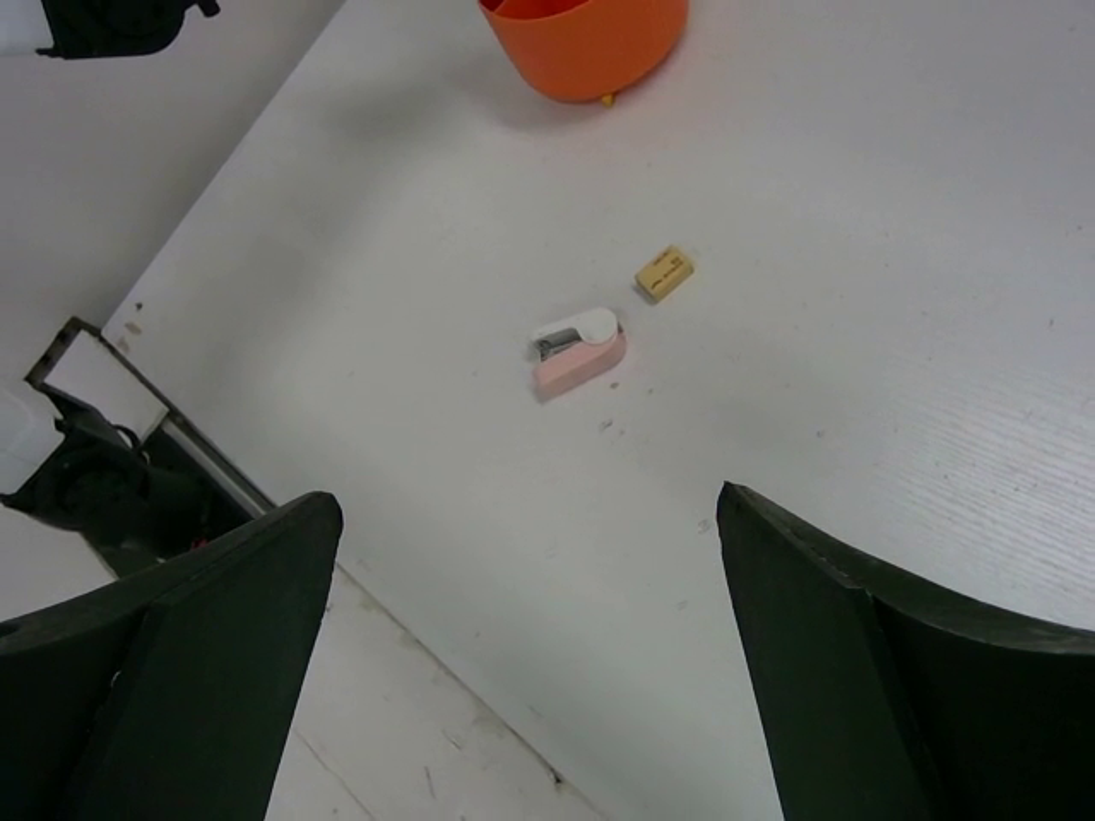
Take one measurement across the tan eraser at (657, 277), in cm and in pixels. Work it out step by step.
Physical span ≈ 3.6 cm
Opposite edges: (642, 291), (685, 255)
Span in pixels = √((685 - 642)² + (291 - 255)²) = 56 px
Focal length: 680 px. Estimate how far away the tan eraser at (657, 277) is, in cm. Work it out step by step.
Depth = focal length × physical span / span in pixels = 680 × 3.6 / 56 = 43.7 cm
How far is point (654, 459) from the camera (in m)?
0.41
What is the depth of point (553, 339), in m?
0.45
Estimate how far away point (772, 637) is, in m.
0.11
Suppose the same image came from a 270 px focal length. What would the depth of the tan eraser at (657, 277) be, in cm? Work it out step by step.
Depth = focal length × physical span / span in pixels = 270 × 3.6 / 56 = 17.4 cm
